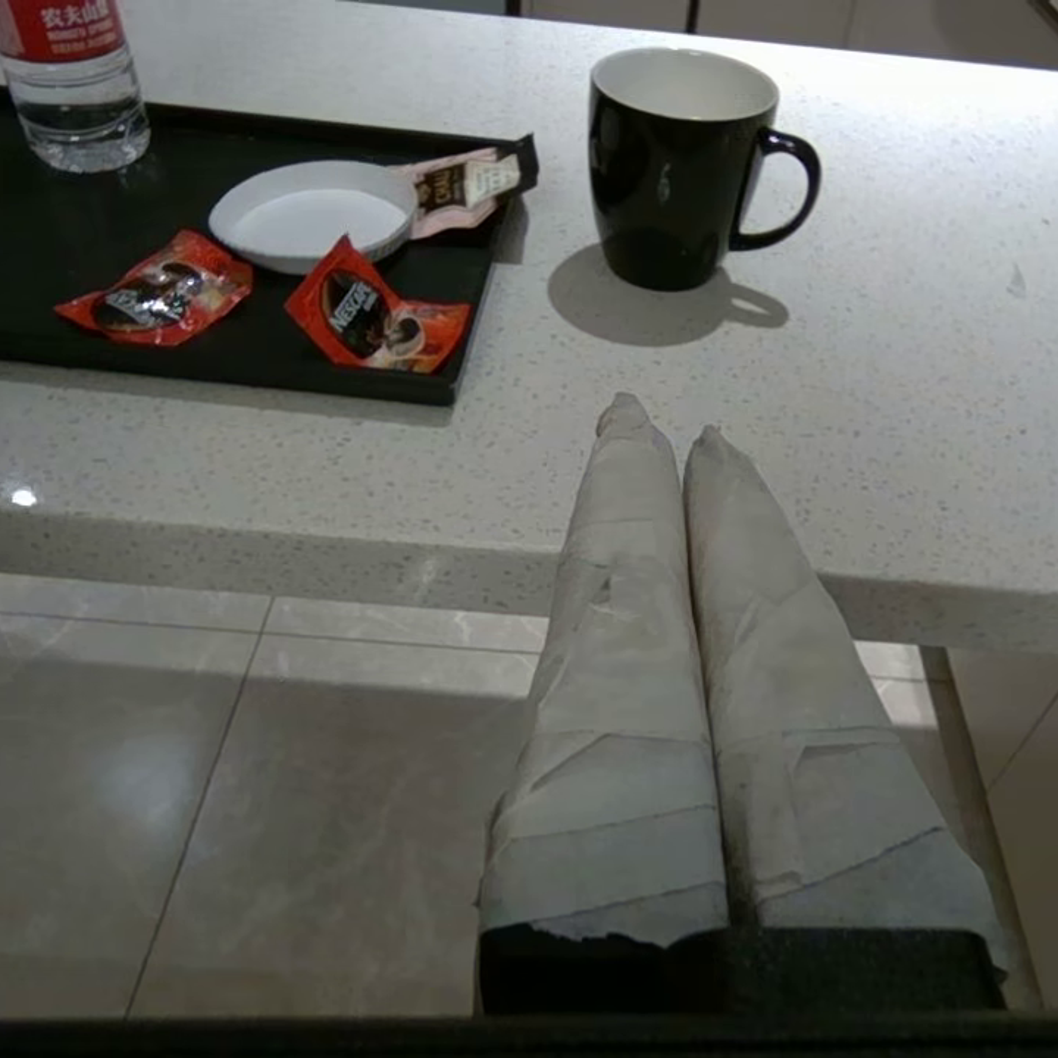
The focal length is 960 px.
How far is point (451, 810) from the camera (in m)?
1.17
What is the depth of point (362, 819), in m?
1.15
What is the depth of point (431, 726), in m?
1.24
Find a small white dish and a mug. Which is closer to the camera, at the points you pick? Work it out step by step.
Small white dish: pixel (303, 203), depth: about 46.0 cm
Mug: pixel (682, 137), depth: about 39.7 cm
Compare the depths: 39.7 < 46.0
Answer: mug
